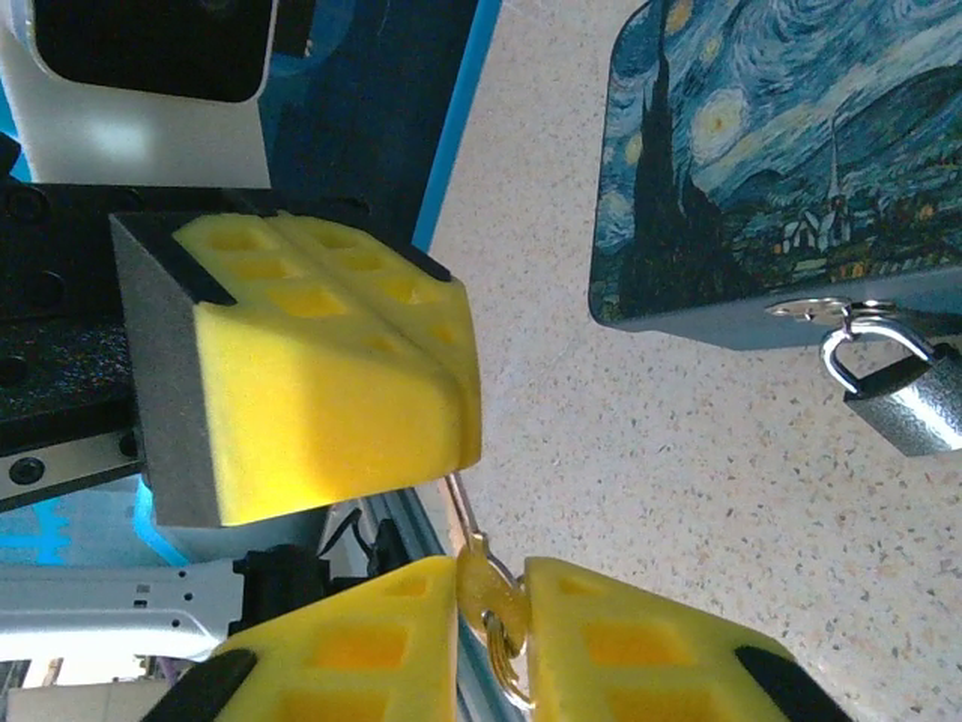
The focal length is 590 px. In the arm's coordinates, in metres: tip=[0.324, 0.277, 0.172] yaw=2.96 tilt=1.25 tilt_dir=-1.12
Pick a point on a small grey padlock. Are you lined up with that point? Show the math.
Small grey padlock: pixel (910, 399)
Where the gripper would land if lowered vertically: (491, 585)
Offset right in the image ≈ 0.008 m
Offset up in the image ≈ 0.052 m
Image right, in the arm's axes = (cos(yaw), sin(yaw)) = (cos(2.96), sin(2.96)) = (-0.984, 0.181)
Image up, in the arm's axes = (-sin(yaw), cos(yaw)) = (-0.181, -0.984)
Move = offset right × image right + offset up × image up = 0.008 × (-0.984, 0.181) + 0.052 × (-0.181, -0.984) = (-0.017, -0.050) m
Goal = tip + move = (0.324, 0.277) + (-0.017, -0.050) = (0.307, 0.227) m
Distance to move = √((-0.017)² + (-0.050)²) = 0.053 m
Lined up (within 0.02 m)? 0.053 ≥ 0.02, so no
